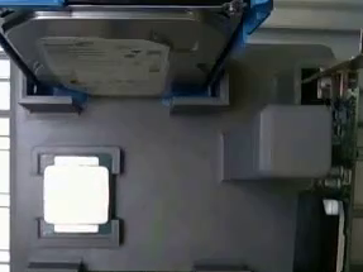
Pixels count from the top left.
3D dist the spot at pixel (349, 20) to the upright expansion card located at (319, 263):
17.8 cm
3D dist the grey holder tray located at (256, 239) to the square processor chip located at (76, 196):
12.4 cm
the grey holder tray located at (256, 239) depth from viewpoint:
33.7 cm
